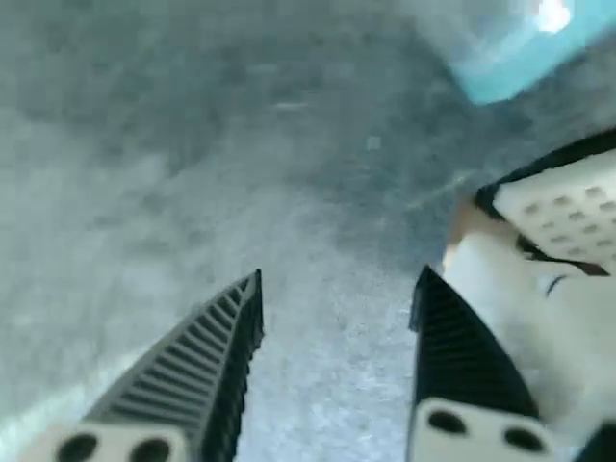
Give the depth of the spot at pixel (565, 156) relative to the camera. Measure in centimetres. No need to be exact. around 17 centimetres
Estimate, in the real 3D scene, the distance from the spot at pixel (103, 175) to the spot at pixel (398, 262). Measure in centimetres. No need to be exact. around 12 centimetres
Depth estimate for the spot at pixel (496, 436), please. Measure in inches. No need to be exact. around 3 inches
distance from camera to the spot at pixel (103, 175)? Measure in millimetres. around 166 millimetres
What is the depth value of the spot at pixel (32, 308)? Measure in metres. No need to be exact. around 0.19 metres
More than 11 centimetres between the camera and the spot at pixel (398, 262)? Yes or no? yes
